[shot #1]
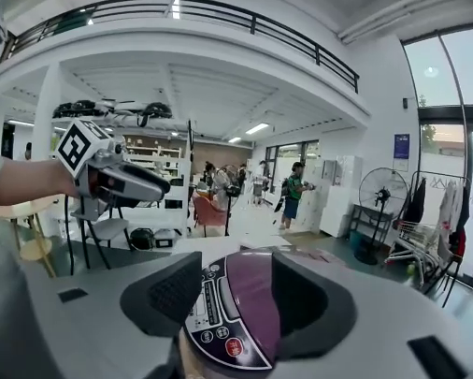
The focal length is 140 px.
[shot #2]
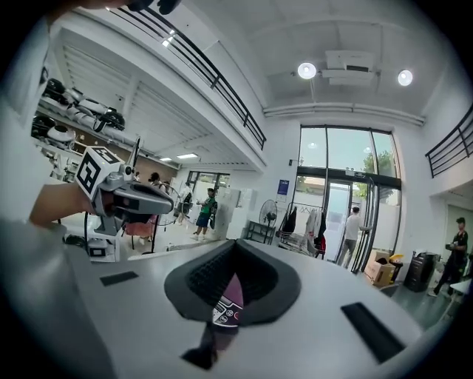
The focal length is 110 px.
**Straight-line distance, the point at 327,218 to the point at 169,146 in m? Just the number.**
5.91

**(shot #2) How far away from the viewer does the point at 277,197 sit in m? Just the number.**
3.26

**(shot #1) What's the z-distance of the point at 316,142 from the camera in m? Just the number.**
3.79

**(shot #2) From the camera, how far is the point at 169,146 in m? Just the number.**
3.89

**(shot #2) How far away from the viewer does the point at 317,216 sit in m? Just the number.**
2.35

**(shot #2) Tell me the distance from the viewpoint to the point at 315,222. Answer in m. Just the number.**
2.34

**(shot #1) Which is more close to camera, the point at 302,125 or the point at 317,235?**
point at 317,235

